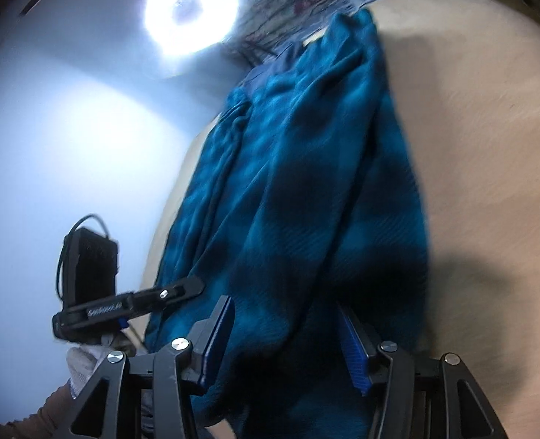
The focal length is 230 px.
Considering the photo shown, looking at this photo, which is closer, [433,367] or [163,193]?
[433,367]

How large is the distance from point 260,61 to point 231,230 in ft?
1.892

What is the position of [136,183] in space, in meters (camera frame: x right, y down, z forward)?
(-0.462, -0.132, 0.681)

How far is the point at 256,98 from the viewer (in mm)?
387

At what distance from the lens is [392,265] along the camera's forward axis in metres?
0.096

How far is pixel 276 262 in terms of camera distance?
0.425 feet

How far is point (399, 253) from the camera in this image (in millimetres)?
96

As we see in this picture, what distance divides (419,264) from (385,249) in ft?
0.062

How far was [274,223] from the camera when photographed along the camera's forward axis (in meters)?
0.137

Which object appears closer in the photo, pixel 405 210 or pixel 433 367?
pixel 433 367

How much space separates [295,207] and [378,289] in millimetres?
67

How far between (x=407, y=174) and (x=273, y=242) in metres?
0.090

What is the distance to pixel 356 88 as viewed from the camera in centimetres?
15.8

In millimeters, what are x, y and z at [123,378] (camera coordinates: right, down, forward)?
(-53, 54, 52)

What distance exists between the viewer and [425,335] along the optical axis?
0.244ft

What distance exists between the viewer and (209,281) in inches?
8.03

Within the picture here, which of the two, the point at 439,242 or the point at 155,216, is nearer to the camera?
the point at 439,242

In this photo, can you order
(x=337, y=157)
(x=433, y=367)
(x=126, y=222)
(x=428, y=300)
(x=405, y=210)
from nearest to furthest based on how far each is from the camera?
(x=433, y=367), (x=428, y=300), (x=405, y=210), (x=337, y=157), (x=126, y=222)

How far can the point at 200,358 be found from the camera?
0.069m

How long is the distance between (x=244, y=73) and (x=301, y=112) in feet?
3.898

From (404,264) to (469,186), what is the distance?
5.6cm

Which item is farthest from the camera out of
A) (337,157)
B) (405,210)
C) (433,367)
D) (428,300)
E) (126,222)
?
(126,222)

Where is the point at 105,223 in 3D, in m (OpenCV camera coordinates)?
(-0.521, 0.000, 0.579)
